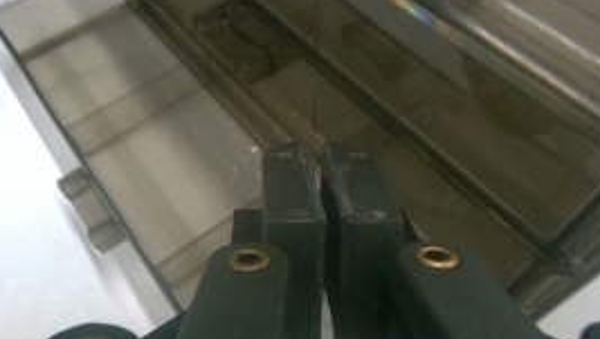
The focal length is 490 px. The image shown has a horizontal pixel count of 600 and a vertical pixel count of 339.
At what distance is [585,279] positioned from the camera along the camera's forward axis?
92 millimetres

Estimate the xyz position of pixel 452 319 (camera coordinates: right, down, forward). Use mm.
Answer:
(19, 19, 60)

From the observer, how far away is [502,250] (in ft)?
0.353

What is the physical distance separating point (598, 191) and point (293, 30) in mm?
83

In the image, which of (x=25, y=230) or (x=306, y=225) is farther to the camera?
(x=25, y=230)

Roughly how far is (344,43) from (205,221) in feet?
0.301

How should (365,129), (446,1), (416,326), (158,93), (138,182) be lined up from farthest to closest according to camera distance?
(158,93) > (138,182) > (365,129) > (446,1) > (416,326)

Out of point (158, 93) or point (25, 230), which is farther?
point (158, 93)

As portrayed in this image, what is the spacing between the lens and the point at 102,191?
156 mm

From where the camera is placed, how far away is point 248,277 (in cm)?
7.0

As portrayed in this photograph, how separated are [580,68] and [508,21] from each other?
14mm

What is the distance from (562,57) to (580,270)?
40mm

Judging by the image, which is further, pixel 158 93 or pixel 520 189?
pixel 158 93

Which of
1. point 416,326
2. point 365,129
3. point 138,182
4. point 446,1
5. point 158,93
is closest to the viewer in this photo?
point 416,326

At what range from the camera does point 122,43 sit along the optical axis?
0.233 m

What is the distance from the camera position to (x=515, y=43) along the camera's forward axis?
0.263ft

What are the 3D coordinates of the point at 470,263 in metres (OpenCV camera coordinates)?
(0.025, 0.014, 0.073)

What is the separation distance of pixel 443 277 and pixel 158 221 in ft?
0.433

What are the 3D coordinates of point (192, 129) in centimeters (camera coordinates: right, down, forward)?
(-4.6, -1.7, 20.4)

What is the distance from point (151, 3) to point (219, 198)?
11.2cm

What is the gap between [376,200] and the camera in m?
0.083

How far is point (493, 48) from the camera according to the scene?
8.1 centimetres

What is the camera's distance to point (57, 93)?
215mm
